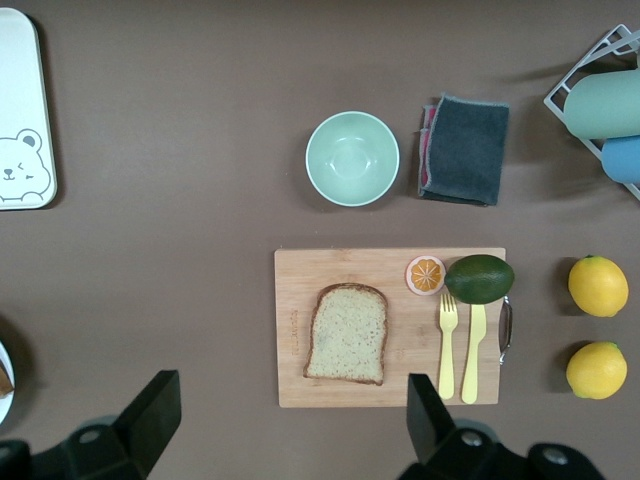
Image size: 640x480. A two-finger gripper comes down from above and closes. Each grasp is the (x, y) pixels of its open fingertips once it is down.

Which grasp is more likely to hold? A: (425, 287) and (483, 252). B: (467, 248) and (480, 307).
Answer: B

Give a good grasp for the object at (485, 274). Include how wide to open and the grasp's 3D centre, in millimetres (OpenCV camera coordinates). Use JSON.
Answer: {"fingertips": [[469, 309], [482, 245]], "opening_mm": 88, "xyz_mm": [207, 49, 519]}

